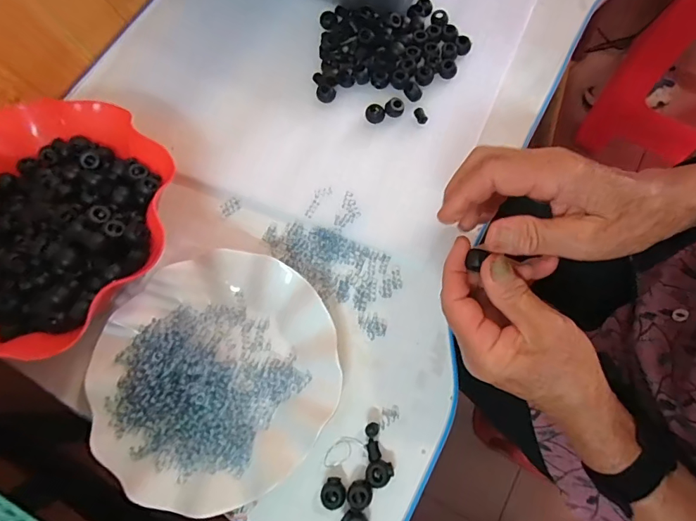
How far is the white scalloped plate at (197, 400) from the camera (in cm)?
34.0
